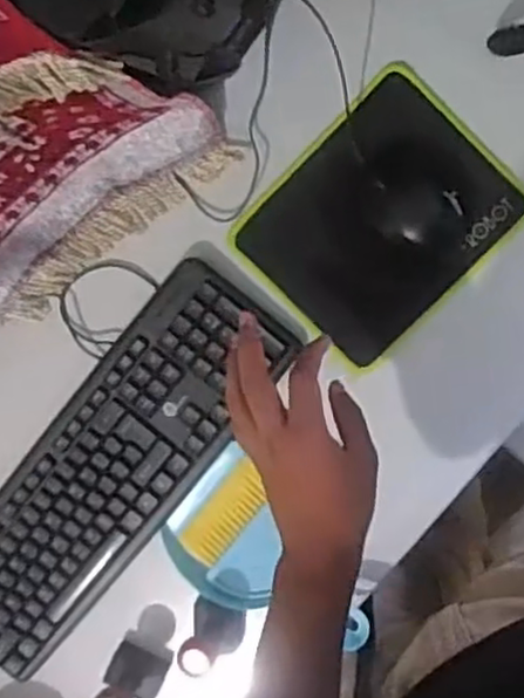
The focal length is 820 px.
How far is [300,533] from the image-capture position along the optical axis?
21.97 inches

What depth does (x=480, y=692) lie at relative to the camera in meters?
0.545

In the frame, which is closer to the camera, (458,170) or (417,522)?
(458,170)

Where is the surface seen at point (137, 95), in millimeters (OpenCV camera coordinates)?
(-91, -190, 618)

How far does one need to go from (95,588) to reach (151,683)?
10.3cm

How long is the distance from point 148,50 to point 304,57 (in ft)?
0.494

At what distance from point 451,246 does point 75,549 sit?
0.448 metres

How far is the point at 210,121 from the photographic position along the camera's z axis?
704mm

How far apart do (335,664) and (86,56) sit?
1.419 feet

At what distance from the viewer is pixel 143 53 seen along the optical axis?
58.7 cm

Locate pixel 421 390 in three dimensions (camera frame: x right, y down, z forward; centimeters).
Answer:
(14.3, 3.7, 71.6)

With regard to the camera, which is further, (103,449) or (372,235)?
(103,449)

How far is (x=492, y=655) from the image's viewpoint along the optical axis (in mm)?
572

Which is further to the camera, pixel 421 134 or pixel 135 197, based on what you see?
pixel 135 197

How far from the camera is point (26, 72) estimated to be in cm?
57.7

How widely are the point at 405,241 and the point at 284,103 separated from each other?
0.158 metres

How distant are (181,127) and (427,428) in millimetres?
341

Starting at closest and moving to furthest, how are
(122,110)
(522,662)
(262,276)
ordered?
(522,662) → (122,110) → (262,276)

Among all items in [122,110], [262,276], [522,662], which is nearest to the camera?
[522,662]

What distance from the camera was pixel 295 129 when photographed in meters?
0.695

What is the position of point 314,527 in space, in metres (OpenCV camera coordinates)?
(0.037, 0.118, 0.550)

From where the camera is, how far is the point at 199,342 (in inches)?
29.04

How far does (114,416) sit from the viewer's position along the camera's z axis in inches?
30.34
